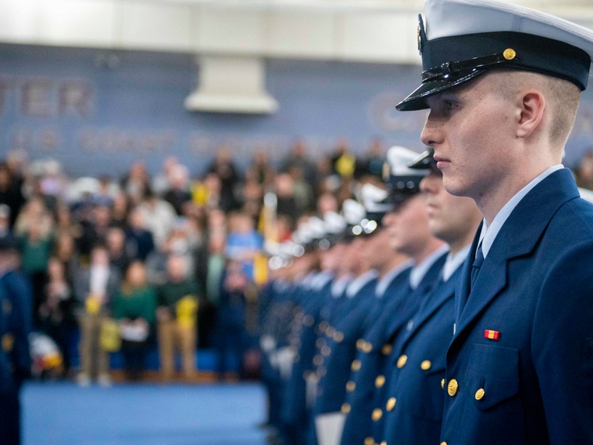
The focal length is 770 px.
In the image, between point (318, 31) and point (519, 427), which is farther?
point (318, 31)

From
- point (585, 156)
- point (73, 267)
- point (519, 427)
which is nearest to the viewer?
point (519, 427)

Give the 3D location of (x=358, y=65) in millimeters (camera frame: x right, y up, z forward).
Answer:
(1221, 3091, 15089)

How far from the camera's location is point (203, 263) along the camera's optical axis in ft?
38.2

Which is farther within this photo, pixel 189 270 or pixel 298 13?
pixel 298 13

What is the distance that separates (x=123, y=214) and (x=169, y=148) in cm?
343

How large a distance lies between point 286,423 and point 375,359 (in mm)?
3268

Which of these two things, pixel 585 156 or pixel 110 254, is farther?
pixel 585 156

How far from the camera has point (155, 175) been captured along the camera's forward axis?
15.1 m

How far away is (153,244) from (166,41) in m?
4.40

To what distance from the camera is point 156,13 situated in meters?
14.2

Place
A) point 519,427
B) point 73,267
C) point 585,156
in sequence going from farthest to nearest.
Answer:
point 585,156 > point 73,267 > point 519,427

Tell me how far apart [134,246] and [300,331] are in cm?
676

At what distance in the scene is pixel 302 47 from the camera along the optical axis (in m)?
14.5

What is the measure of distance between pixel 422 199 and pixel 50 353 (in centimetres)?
847

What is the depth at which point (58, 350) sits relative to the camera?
10615 millimetres

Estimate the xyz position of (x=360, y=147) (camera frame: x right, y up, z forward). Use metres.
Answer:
(1.27, 1.51, 15.34)

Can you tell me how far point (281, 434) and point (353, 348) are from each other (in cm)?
327

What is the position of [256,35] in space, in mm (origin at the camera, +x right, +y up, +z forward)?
(-735, 3494, 14382)

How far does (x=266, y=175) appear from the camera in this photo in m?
13.4

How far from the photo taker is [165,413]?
8.34 meters

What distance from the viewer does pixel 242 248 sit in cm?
1174

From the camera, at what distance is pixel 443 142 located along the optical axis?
1453mm
